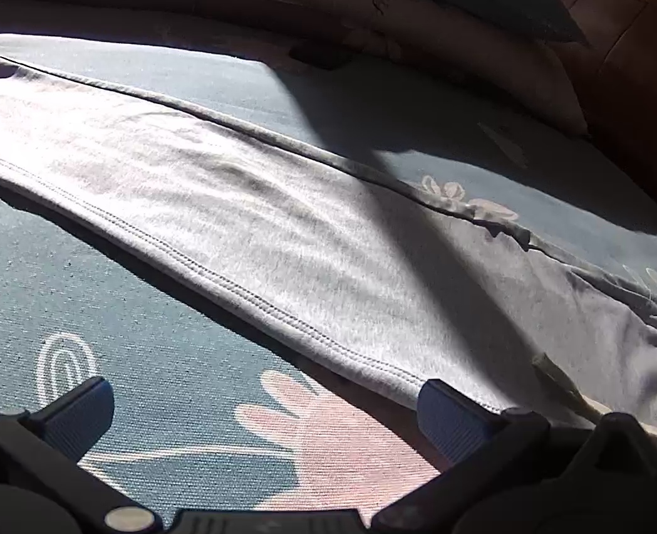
What's the distance to point (x=163, y=366) from the camera position?
19.8 cm.

Straight-line distance, point (x=427, y=129) to point (x=557, y=4)?
56.6 cm.

What's the distance to point (x=475, y=76) from the camera position?
89.3 cm.

